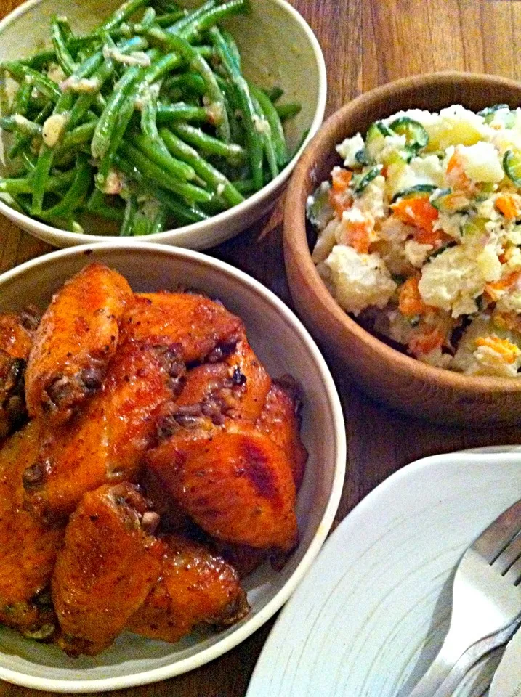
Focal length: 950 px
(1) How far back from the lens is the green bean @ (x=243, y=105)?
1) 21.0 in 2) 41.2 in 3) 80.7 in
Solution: 1
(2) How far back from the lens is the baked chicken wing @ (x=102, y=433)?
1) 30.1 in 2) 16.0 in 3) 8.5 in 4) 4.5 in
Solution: 2
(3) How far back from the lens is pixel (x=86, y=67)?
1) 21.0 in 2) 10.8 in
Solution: 1
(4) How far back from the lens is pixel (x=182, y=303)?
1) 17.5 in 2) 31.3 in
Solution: 1
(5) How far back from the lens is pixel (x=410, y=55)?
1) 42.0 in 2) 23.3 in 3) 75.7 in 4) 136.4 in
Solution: 2
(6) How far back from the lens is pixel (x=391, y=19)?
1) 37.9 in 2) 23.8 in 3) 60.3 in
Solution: 2
